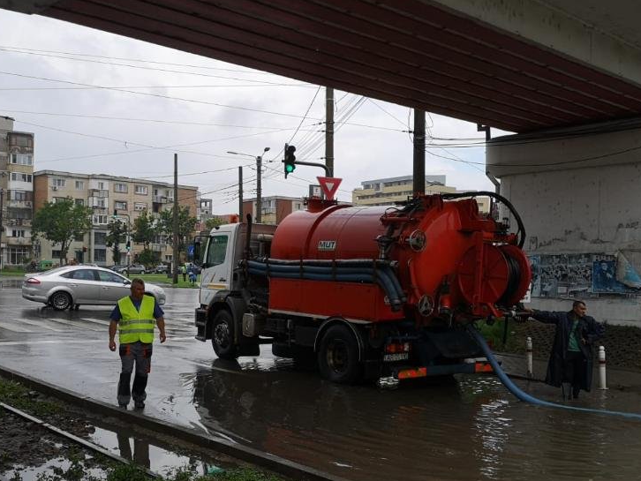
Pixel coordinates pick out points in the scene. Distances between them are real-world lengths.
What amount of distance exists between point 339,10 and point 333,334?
4.99 meters

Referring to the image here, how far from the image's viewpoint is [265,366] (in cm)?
1380

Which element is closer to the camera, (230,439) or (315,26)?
(230,439)

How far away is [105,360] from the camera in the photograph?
13224mm

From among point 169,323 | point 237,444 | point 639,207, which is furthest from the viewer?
point 169,323

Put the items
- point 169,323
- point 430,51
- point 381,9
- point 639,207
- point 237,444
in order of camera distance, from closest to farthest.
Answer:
point 237,444
point 381,9
point 430,51
point 639,207
point 169,323

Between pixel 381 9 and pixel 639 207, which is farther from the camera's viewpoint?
pixel 639 207

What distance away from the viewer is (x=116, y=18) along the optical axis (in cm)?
1106

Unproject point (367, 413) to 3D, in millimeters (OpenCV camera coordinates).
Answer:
(629, 2309, 9488)

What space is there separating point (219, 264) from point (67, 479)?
8854 mm

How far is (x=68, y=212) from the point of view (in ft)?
243

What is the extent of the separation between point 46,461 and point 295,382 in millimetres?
5650

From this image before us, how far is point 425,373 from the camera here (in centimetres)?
1101

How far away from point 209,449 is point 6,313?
1671 cm

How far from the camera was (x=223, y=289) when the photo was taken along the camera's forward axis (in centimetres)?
1450

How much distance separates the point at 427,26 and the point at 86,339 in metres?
10.2

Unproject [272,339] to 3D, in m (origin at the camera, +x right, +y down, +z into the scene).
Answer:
(-0.90, 1.85, 13.39)

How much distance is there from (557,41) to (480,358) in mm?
5455

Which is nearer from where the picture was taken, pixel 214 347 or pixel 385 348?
pixel 385 348

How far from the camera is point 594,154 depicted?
17.2 meters

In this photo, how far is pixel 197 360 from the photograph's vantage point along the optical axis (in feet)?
46.1

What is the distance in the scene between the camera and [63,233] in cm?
7296

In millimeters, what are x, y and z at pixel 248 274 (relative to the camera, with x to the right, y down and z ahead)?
(-1399, 675, 13983)
